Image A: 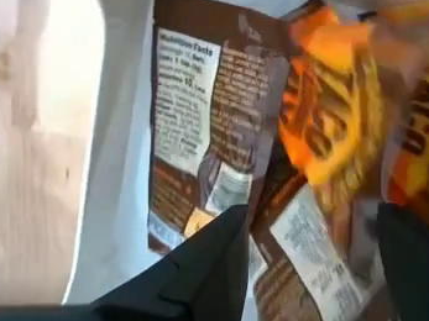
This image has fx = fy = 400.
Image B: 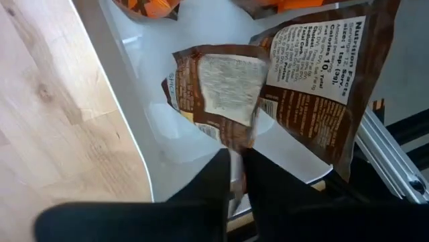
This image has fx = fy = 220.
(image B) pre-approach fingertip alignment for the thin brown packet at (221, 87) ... Left 0.008 m, up 0.038 m.
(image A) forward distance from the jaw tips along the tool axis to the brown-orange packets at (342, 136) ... 0.027 m.
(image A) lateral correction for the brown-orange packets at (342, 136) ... Right.
